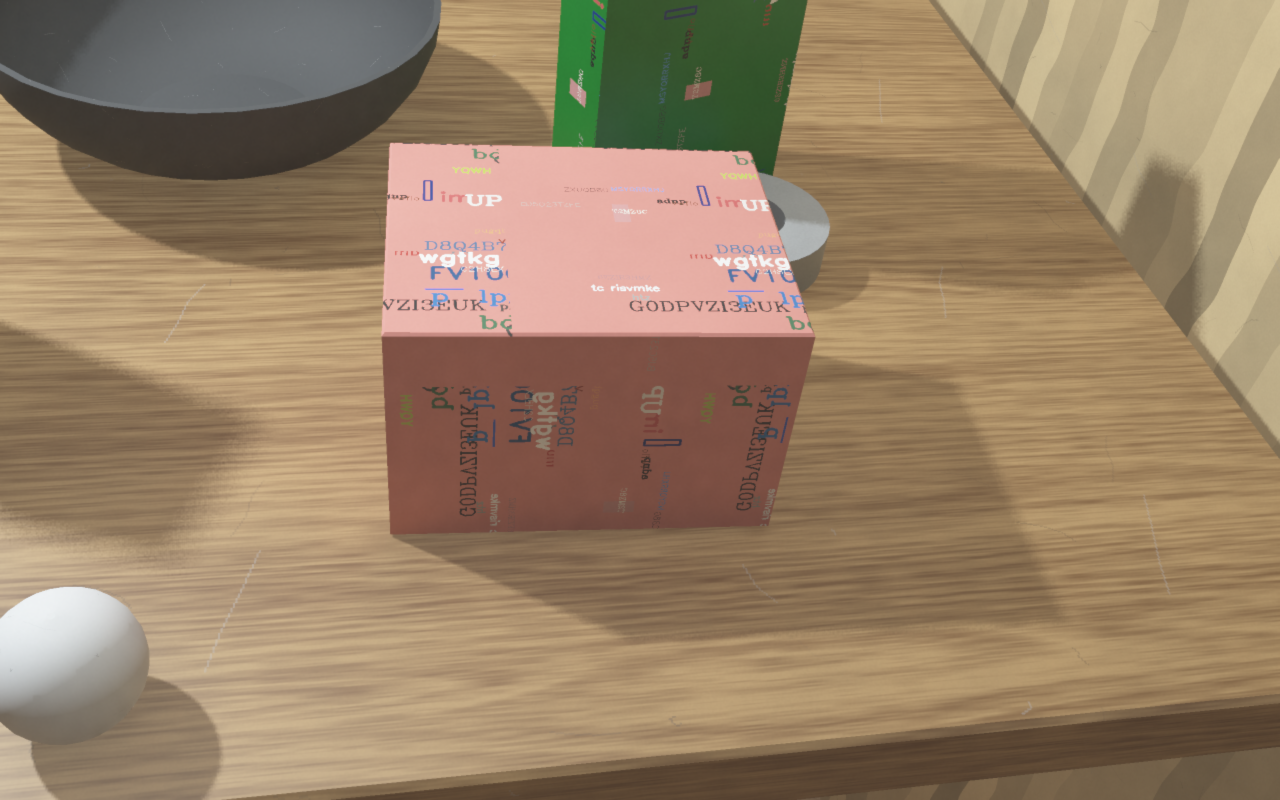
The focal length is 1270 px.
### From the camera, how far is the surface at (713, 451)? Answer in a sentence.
That's 38.7 centimeters.

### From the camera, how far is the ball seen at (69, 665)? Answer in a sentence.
That's 30.8 centimeters.

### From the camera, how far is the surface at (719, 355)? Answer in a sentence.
That's 36.1 centimeters.

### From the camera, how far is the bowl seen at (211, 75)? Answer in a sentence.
That's 58.6 centimeters.

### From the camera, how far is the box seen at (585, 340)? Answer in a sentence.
That's 35.1 centimeters.

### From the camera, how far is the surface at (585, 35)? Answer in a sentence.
That's 48.4 centimeters.

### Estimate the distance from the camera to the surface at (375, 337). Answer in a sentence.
Its depth is about 46.5 centimeters.

